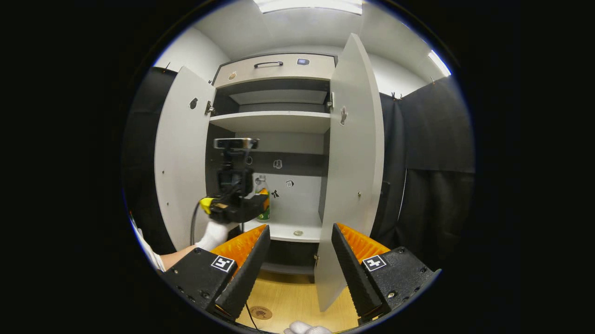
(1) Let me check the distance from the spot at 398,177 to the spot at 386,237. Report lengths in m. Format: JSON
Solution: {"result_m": 0.630}
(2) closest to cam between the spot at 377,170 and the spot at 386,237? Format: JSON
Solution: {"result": "spot at 377,170"}
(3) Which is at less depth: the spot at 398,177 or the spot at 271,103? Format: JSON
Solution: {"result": "spot at 271,103"}
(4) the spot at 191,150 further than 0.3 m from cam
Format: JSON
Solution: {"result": true}
